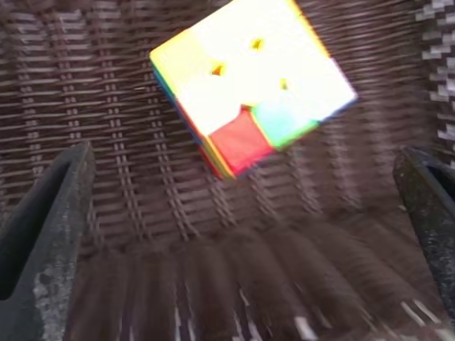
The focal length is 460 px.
How wide is the multicoloured cube at (x=252, y=77) where the fingers would close on it? (Unit: cm) Number only.
6.3
Give me the depth of the multicoloured cube at (x=252, y=77). (Unit: cm) Number only.
18.0
